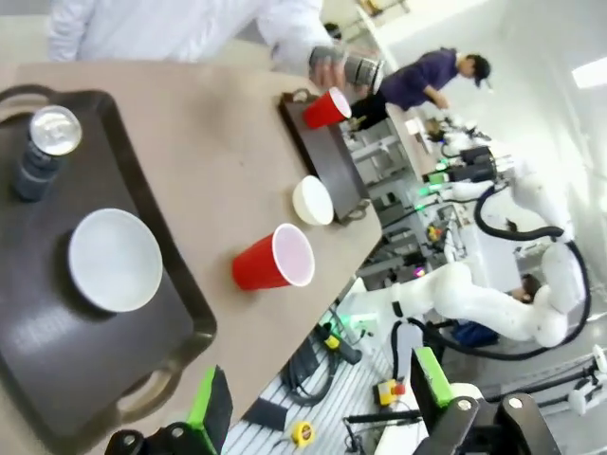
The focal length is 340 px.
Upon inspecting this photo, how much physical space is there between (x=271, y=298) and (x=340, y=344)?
411 millimetres

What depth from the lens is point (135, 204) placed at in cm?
42.5

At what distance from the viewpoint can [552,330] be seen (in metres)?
0.71

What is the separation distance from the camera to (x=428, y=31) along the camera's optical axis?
3.75m

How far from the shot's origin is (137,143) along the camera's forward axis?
0.46 metres

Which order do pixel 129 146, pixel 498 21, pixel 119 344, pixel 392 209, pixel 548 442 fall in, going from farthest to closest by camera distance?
pixel 498 21 > pixel 392 209 > pixel 129 146 > pixel 119 344 > pixel 548 442

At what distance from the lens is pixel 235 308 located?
1.721ft

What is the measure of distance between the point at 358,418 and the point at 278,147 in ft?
2.25

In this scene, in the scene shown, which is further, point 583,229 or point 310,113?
point 583,229

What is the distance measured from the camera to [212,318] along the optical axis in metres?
0.45

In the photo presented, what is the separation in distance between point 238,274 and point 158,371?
207mm

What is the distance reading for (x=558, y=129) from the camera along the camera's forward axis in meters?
3.48

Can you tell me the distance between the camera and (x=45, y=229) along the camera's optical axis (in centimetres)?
30.8

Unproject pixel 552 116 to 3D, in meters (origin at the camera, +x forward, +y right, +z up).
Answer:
(3.473, 3.257, 1.526)

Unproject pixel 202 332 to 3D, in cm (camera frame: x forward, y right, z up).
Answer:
(44.6, -13.8, -13.6)

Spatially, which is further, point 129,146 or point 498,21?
point 498,21

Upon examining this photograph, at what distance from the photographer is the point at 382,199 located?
285.8cm

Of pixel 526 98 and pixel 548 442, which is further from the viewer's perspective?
pixel 526 98

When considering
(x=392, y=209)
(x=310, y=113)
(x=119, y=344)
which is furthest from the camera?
(x=392, y=209)

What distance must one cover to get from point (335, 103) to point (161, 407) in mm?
806

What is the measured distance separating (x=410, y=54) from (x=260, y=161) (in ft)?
14.09

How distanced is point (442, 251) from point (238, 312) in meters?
2.33

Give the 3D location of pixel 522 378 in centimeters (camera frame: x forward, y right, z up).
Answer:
(308.7, 247.4, -164.8)
